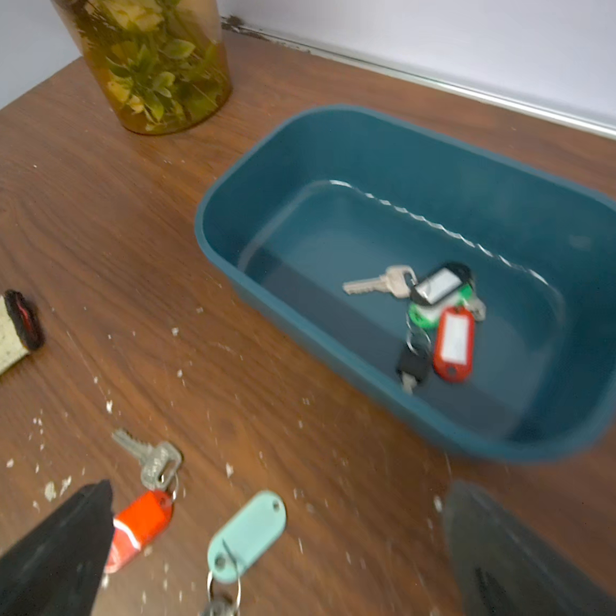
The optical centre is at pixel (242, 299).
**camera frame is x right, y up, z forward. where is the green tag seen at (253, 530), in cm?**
(-0.4, -12.4, 20.7)

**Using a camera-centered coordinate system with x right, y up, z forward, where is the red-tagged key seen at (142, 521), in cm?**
(-7.0, -12.4, 21.5)

